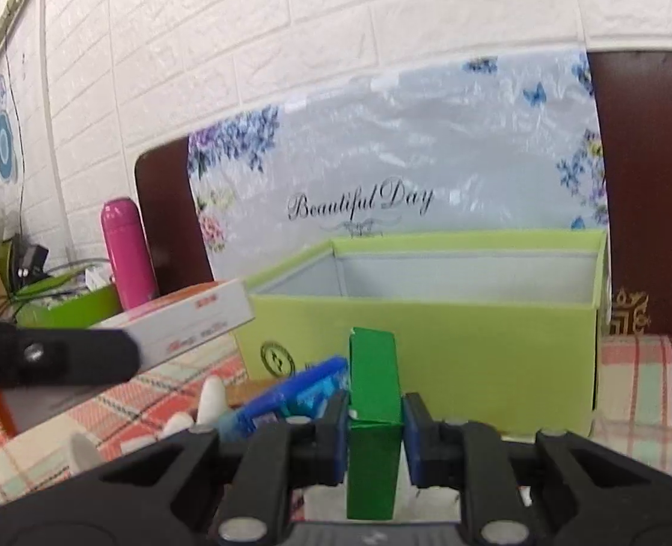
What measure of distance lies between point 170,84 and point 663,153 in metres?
0.62

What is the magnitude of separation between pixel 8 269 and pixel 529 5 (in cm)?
134.9

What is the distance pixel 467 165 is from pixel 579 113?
0.365ft

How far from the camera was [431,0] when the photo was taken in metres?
0.37

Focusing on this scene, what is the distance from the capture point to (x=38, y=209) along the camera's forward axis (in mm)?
999

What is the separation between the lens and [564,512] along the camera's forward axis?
0.06 meters

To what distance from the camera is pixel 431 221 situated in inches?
16.18

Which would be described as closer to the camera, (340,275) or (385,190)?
(385,190)

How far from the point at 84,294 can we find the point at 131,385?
27.4 cm

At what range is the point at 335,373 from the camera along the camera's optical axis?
0.25 m

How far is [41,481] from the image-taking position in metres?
0.28

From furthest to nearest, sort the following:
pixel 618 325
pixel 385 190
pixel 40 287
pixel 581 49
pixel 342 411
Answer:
pixel 40 287 > pixel 385 190 > pixel 618 325 > pixel 581 49 > pixel 342 411

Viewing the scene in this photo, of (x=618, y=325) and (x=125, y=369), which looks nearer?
(x=125, y=369)

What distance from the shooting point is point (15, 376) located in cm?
10.1

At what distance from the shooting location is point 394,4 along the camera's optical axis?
389mm

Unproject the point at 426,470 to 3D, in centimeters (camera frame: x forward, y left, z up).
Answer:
(8.6, -1.8, -4.1)

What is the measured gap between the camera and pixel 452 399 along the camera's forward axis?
0.27m

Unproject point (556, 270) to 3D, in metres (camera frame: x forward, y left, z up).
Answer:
(0.347, -0.186, 0.003)

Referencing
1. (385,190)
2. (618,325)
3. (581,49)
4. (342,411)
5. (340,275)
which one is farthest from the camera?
(340,275)

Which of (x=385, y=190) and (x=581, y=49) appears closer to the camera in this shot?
(x=581, y=49)

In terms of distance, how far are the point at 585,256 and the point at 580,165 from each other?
0.250 feet

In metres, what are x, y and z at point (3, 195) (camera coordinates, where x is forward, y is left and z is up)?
(1.160, 1.104, 0.267)

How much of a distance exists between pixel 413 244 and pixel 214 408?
23.9 cm
